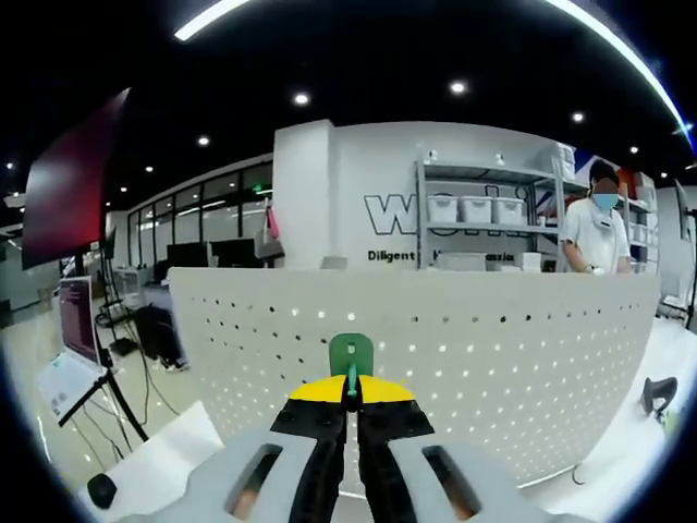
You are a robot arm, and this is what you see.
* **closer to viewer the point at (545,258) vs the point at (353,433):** the point at (353,433)
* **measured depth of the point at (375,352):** 189 millimeters
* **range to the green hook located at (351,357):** 127 millimeters
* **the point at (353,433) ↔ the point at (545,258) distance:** 3005 millimeters
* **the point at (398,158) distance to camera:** 2424 millimeters
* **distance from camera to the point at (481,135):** 2141 millimeters
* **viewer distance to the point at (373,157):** 2487 millimeters
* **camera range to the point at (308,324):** 200 millimeters
